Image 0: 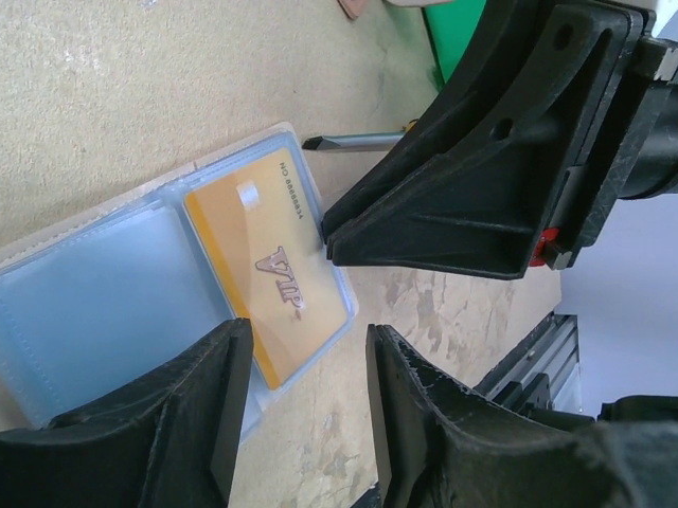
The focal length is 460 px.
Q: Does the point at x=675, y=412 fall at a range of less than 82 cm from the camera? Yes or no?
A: Yes.
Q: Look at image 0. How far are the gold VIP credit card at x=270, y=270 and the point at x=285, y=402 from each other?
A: That's roughly 6.6 cm.
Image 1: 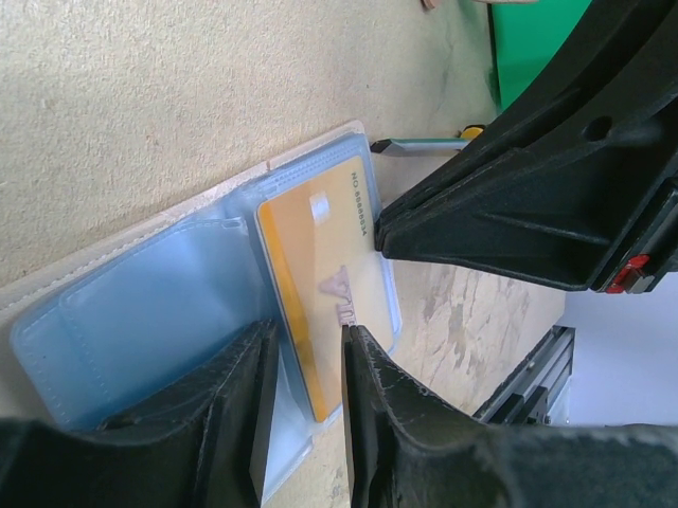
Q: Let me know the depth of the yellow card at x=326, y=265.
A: Close to 16.0 cm.
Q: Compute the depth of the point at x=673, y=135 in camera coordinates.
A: I'd say 13.7 cm.
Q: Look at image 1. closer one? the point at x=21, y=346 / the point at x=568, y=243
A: The point at x=21, y=346 is closer.
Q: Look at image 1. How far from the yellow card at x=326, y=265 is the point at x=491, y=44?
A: It's about 23.7 cm.
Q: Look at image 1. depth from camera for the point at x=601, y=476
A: 3.1 cm, roughly.
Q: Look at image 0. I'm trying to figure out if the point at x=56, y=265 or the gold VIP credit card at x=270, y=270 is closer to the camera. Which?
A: The point at x=56, y=265 is nearer.
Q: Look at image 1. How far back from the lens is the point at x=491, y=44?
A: Close to 31.1 cm.
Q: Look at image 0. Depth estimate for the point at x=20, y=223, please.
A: I'd estimate 12.5 cm.
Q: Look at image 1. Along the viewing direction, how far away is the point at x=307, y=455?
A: Roughly 18.3 cm.
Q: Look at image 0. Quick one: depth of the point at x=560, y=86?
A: 14.4 cm.
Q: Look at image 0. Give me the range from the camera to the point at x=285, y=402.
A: I'd estimate 20.5 cm.
